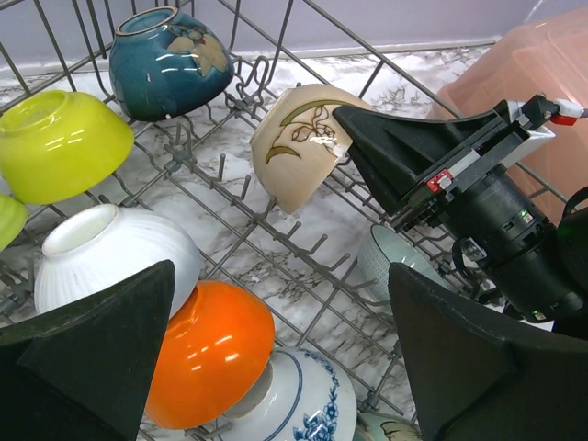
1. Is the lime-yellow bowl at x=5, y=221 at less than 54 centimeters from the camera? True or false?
True.
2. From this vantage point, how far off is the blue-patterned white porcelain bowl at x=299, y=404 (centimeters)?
23.9
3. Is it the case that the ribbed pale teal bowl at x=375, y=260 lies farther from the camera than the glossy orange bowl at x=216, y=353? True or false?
True.
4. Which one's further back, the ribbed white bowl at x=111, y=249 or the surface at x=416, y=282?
ribbed white bowl at x=111, y=249
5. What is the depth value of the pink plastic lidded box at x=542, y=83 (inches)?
13.2
